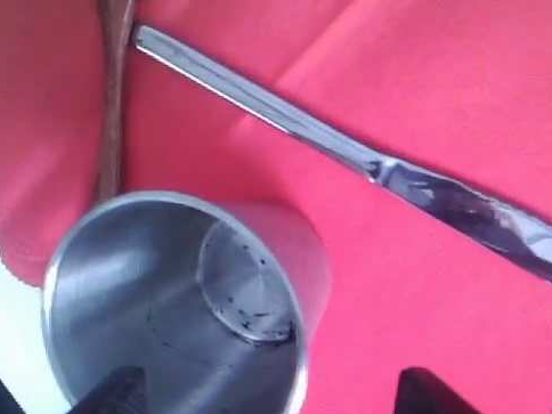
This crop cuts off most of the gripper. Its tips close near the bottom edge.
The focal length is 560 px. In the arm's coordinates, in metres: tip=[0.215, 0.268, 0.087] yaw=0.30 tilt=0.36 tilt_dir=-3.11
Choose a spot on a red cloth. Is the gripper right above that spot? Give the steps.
Red cloth: pixel (511, 96)
Where the gripper would land: (300, 371)
Gap right in the picture ≈ 0.044 m
Gap up in the picture ≈ 0.067 m
Picture right, in the arm's axes = (cos(yaw), sin(yaw)) = (cos(0.30), sin(0.30)) = (0.955, 0.296)
Picture up, in the arm's axes = (-sin(yaw), cos(yaw)) = (-0.296, 0.955)
Move = gap right * picture right + gap up * picture up = 0.044 * (0.955, 0.296) + 0.067 * (-0.296, 0.955) = (0.022, 0.077) m
New position = tip + move = (0.215, 0.268) + (0.022, 0.077) = (0.237, 0.345) m
Length of the move = sqrt(0.022^2 + 0.077^2) = 0.080 m
Lined up (within 0.02 m)? 0.080 >= 0.02, so no
